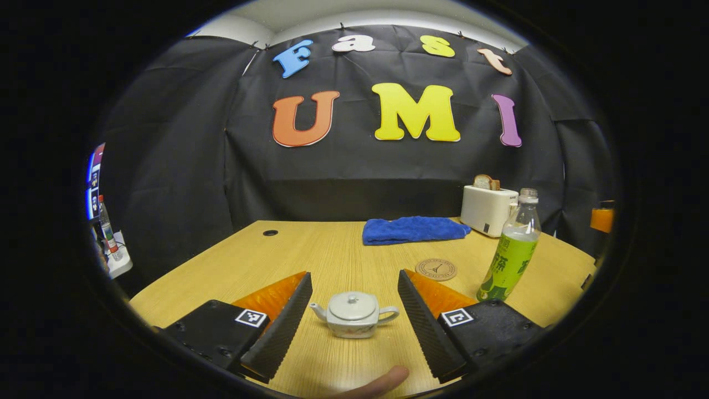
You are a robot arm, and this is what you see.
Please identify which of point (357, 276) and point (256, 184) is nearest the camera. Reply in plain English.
Between point (357, 276) and point (256, 184), the one more in the foreground is point (357, 276).
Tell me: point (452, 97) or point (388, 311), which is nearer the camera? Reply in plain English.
Of point (452, 97) and point (388, 311), the camera is closer to point (388, 311).
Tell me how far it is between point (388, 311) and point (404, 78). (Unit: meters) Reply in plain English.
The distance of point (388, 311) from point (404, 78) is about 0.848 metres.
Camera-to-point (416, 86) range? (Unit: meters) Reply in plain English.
In camera coordinates, point (416, 86) has a depth of 0.544 metres.
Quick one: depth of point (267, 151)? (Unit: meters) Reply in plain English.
Judging by eye, point (267, 151) is 0.657 metres from the camera.
